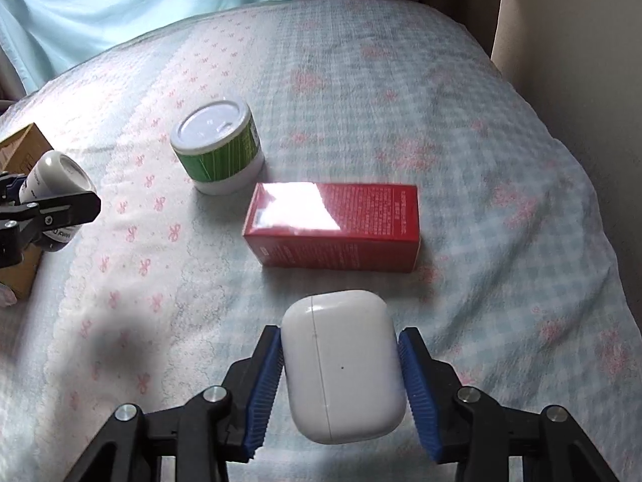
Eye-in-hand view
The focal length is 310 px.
Of the small red box and the white earbud case, the one sitting further away is the small red box.
The small red box is roughly 5 centimeters across.
Tip to tip, the small red box measures about 10 centimeters.
